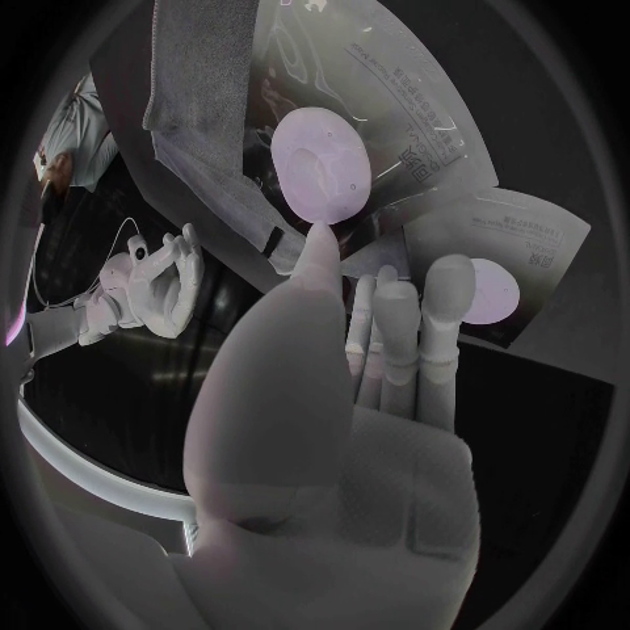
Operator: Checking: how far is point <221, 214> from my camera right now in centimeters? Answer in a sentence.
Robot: The distance from the camera to point <221, 214> comes out to 25.9 centimeters.
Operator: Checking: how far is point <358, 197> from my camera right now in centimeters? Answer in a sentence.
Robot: The distance from the camera to point <358, 197> comes out to 11.8 centimeters.
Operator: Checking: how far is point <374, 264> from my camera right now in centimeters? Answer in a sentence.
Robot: The distance from the camera to point <374, 264> comes out to 18.6 centimeters.
